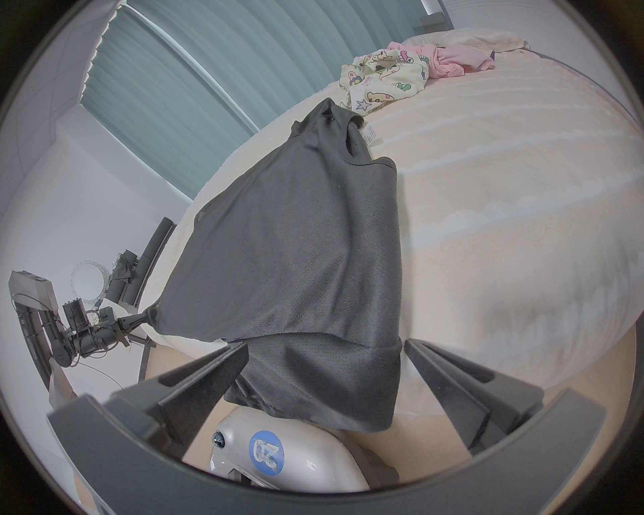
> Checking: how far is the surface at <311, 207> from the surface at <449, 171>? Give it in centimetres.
13.9
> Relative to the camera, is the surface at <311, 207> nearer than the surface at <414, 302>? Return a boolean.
False
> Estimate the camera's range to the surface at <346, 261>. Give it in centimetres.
12.2
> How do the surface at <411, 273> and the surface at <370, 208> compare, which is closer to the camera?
surface at <411, 273>
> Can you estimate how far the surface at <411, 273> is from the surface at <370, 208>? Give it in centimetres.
5.6
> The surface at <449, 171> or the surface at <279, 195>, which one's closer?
surface at <449, 171>
